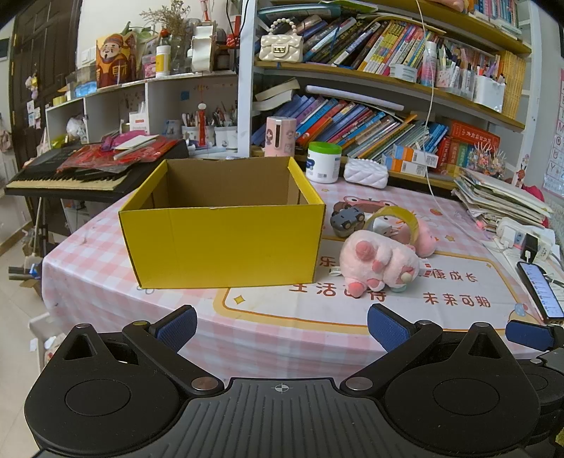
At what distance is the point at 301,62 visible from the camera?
64.6 cm

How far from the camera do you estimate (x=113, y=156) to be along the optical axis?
2.169 feet

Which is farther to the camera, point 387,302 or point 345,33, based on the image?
point 345,33

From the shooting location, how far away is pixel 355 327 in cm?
29.8

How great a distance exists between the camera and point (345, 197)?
0.639 metres

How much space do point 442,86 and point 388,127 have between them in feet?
0.771

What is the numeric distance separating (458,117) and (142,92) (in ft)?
4.615

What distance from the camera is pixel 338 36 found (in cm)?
60.0

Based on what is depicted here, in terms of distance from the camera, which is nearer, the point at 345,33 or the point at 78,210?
the point at 345,33

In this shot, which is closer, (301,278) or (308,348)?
(308,348)

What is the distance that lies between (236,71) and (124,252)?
0.599 metres

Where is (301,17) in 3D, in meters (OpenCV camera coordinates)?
(0.054, -0.682, 0.578)

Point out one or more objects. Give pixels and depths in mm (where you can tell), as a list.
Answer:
- small grey toy car (347, 218): 444 mm
- yellowish tape roll (394, 220)
- pink plush pig (378, 262): 309 mm
- keyboard (63, 176): 670 mm
- open yellow cardboard box (225, 243): 302 mm

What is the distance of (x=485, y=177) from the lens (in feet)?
1.888

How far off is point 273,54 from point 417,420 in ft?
2.694

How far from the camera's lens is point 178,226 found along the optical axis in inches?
11.06

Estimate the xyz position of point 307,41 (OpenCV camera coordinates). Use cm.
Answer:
(7.4, -61.8, 63.1)

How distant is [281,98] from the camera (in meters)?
0.724
